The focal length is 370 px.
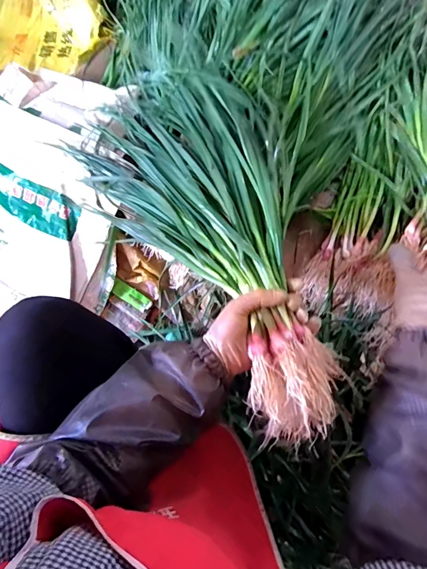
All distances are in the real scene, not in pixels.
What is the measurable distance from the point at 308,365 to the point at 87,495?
0.239 metres

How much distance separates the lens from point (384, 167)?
0.593m

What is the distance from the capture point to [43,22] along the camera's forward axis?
3.291 ft

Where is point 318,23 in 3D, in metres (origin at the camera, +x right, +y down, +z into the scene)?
(0.171, -0.426, 0.602)

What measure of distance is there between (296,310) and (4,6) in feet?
3.896

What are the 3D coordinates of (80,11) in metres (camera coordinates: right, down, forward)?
(-0.349, -0.716, 0.969)

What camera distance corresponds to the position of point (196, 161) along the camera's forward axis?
515mm

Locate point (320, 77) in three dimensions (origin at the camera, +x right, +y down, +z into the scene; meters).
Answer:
(0.168, -0.324, 0.578)

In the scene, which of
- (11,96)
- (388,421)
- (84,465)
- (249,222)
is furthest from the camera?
(11,96)

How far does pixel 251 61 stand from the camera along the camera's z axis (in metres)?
0.605

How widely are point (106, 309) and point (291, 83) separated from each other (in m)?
0.554

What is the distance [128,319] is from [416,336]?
55.9cm

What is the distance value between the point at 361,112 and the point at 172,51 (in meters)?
0.385

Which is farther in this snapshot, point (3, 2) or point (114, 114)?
point (3, 2)

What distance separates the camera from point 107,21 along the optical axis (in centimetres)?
91.6

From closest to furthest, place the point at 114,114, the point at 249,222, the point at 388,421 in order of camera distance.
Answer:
the point at 388,421, the point at 249,222, the point at 114,114

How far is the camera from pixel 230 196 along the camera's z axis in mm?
481

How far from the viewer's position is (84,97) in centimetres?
86.0

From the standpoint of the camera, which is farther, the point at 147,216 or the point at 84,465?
the point at 147,216

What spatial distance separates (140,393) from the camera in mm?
383

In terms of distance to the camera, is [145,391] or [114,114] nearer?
[145,391]

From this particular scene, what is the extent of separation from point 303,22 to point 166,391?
2.045 feet

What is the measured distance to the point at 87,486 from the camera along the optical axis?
1.084ft
